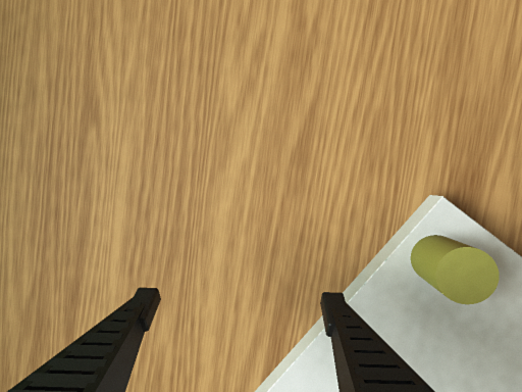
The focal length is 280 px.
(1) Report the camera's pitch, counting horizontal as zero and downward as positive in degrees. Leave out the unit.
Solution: 82
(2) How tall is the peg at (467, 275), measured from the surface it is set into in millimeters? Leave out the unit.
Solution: 29
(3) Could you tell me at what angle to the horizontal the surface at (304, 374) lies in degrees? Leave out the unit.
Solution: 0
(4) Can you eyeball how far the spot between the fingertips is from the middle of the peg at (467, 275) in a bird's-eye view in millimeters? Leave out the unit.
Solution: 98
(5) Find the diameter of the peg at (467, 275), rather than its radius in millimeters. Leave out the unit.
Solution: 26
